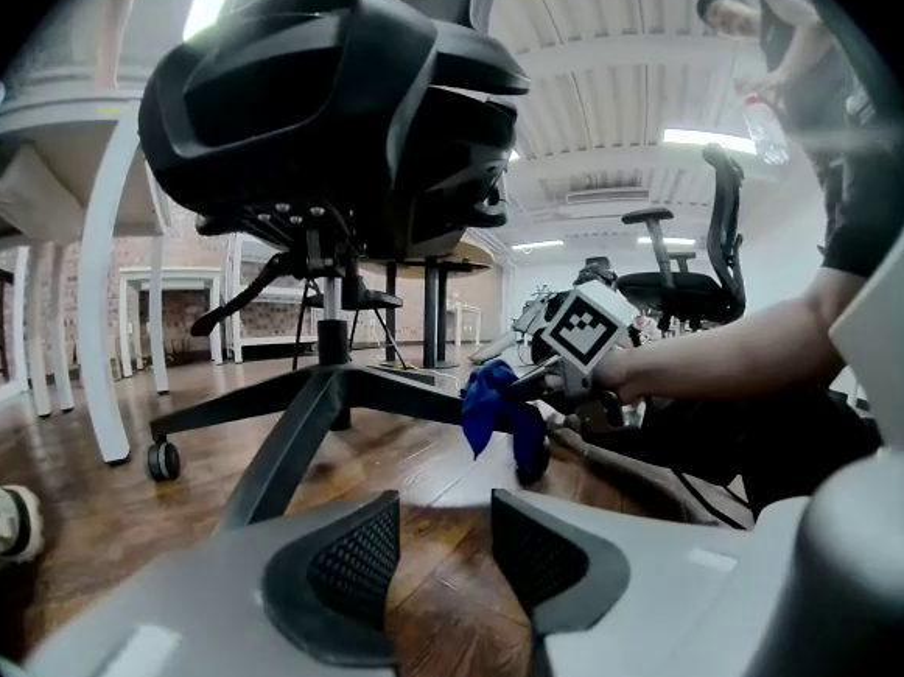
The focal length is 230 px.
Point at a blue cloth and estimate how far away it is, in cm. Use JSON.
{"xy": [494, 402], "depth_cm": 30.1}
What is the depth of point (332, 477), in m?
0.330
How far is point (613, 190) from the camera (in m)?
2.809
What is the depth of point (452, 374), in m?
1.252
